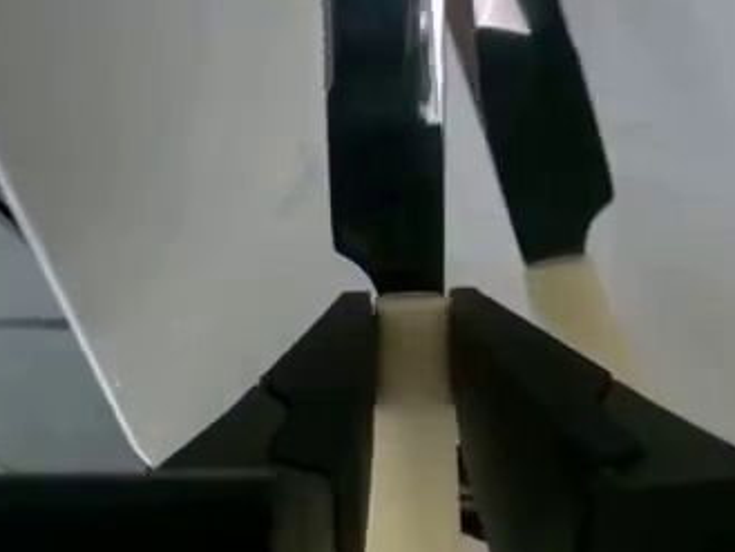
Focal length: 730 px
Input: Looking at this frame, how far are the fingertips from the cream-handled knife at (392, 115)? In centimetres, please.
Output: The fingertips are 3 centimetres from the cream-handled knife at (392, 115).
